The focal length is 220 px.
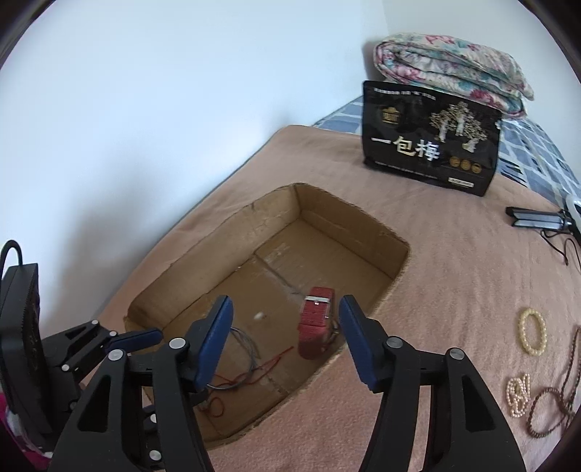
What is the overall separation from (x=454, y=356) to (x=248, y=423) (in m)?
0.184

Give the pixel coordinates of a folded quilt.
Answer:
[453, 73]

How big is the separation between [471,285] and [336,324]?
0.167 metres

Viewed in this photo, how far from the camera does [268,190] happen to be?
37.3cm

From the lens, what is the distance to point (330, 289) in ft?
0.594

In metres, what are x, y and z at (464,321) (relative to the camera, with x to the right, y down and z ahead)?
(0.187, 0.083, 0.166)

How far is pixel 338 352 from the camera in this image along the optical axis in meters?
0.136

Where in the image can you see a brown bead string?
(555,410)

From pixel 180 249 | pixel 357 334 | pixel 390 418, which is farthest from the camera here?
pixel 180 249

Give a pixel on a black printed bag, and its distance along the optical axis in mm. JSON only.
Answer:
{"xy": [430, 138], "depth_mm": 263}

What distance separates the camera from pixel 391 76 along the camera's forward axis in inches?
26.80

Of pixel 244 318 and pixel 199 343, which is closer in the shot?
pixel 199 343

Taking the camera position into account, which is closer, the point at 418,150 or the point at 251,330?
the point at 251,330

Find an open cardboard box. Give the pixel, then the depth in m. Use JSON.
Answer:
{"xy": [363, 236], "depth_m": 0.226}

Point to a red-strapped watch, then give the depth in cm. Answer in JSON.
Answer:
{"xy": [316, 326], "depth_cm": 15.4}

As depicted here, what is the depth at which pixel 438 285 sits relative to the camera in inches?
7.95

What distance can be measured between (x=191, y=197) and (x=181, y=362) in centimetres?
38.3

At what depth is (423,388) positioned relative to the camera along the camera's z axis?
0.141m

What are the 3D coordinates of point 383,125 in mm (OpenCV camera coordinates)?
(153, -181, 291)

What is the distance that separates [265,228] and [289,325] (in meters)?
0.123

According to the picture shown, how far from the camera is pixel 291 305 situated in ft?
0.742

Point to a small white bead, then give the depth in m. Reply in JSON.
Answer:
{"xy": [259, 316], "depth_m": 0.227}

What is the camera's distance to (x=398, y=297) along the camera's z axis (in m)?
0.208
